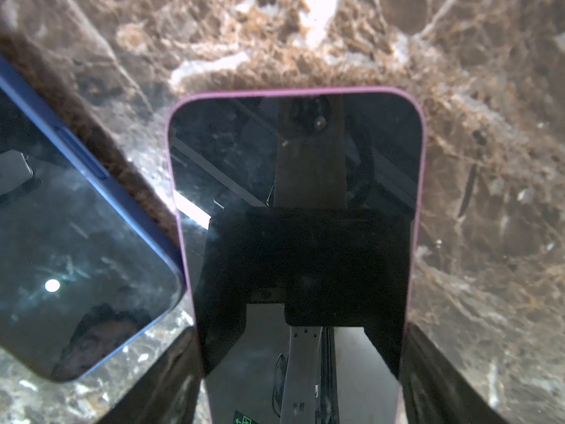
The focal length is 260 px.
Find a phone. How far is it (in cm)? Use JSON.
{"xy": [297, 169], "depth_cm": 7.5}
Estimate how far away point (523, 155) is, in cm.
8.1
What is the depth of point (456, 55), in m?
0.07
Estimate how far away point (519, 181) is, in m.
0.08
